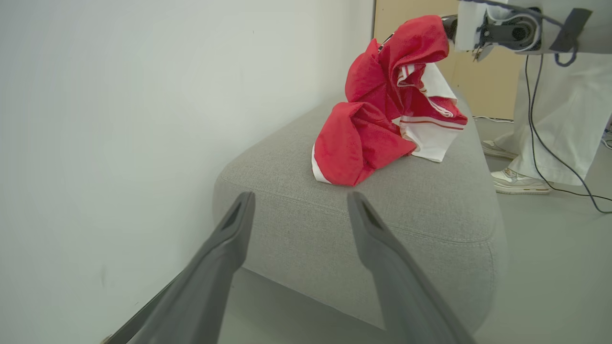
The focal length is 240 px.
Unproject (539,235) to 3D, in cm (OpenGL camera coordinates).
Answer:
(71.9, -21.0, -67.7)

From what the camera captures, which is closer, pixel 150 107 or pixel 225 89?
pixel 150 107

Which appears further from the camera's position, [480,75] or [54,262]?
[480,75]

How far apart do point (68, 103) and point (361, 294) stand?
550mm

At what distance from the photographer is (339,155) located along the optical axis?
0.38 metres

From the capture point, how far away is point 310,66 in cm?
96.2

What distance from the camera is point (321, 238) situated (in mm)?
376

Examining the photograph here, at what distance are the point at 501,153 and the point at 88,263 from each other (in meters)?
1.45

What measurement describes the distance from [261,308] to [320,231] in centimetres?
33.3

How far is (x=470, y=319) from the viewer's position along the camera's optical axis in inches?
12.31

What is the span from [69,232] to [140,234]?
0.428ft

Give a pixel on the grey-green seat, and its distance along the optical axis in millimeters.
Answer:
[430,215], 327 millimeters

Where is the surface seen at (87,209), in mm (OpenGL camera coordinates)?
(-385, -75, -400)

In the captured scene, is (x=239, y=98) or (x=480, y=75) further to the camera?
(x=480, y=75)

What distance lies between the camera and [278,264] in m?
0.44

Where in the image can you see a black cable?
(550, 157)

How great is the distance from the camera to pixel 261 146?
1.820ft

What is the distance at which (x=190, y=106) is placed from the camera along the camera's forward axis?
1.757 ft

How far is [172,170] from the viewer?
20.98 inches
